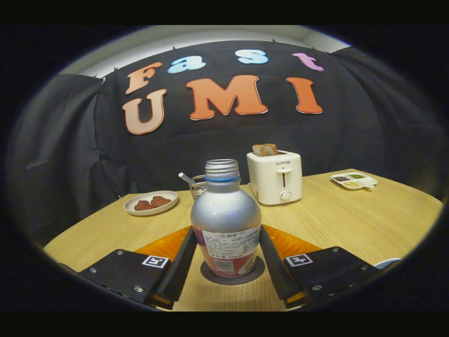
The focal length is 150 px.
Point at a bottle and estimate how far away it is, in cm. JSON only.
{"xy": [226, 209], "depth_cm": 11.1}
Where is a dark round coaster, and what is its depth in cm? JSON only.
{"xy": [250, 276], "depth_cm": 14.9}
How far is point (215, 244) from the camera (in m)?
0.115
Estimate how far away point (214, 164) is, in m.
0.117
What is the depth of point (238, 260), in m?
0.122
